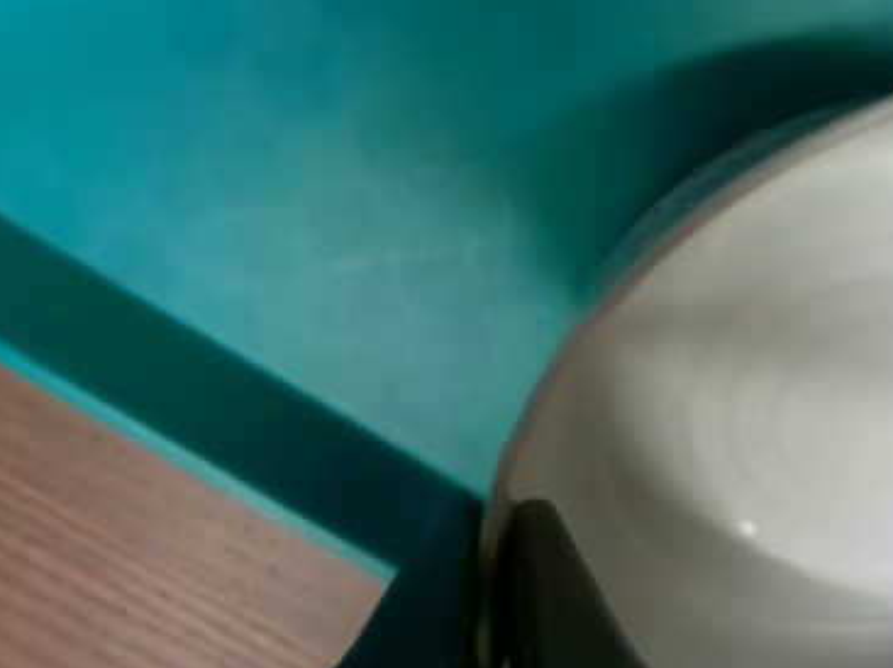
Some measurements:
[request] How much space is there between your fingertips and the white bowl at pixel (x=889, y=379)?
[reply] About 6.3 cm.
